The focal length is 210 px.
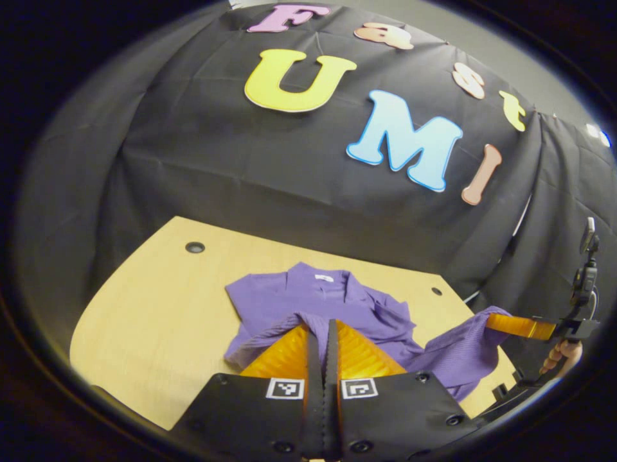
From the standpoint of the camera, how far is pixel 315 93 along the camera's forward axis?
543 mm

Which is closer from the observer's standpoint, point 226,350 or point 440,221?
point 226,350

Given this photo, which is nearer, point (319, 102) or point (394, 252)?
point (319, 102)

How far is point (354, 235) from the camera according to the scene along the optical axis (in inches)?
29.18

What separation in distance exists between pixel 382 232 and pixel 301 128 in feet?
1.664

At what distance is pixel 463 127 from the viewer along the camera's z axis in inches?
20.56

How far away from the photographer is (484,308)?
69.3 cm

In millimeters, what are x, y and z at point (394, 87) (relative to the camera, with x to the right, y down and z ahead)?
(282, -568, 496)

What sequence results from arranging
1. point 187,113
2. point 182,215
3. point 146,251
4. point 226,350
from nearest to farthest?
point 226,350
point 146,251
point 187,113
point 182,215

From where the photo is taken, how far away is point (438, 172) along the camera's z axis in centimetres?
60.2

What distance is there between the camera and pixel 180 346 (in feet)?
0.848

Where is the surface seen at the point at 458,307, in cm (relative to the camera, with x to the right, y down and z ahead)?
(58.4, 34.1, 59.5)

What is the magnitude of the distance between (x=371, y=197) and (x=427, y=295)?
0.461 metres

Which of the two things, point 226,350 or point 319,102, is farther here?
point 319,102

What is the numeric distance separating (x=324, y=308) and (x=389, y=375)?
38.9cm

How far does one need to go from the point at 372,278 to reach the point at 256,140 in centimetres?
65.6

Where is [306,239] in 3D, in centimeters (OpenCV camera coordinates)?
(-0.8, 3.6, 74.8)

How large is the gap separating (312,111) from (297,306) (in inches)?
25.24

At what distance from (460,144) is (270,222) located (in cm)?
79.8

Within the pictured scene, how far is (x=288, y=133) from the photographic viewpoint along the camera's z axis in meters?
0.593

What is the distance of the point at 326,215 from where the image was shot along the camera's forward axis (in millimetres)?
705

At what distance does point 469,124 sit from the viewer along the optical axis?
1.673ft

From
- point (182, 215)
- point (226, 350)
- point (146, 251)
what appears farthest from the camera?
point (182, 215)
